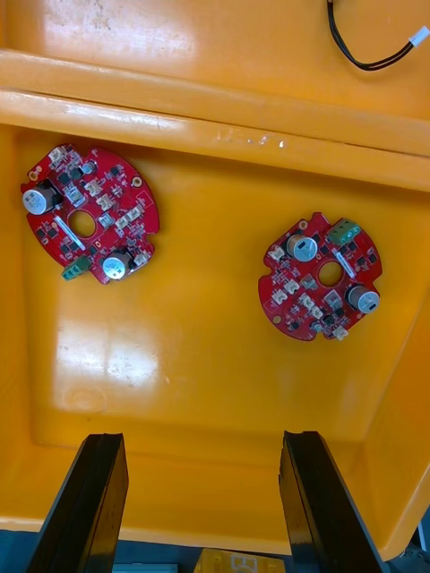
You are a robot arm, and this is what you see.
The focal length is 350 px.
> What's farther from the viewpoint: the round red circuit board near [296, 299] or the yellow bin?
Of the round red circuit board near [296, 299] and the yellow bin, the camera is farther from the round red circuit board.
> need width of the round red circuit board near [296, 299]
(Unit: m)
The estimated width of the round red circuit board near [296, 299] is 0.091 metres.
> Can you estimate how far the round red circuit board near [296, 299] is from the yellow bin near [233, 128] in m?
From the yellow bin near [233, 128] to the round red circuit board near [296, 299] it is 0.132 metres.
